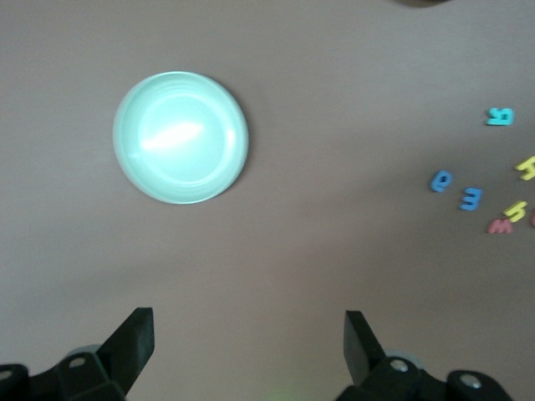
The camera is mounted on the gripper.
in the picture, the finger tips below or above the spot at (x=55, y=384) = Above.
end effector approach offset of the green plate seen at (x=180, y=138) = 36.3 cm.
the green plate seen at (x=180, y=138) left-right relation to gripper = Left.
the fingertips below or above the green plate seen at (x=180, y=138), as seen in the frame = Below.
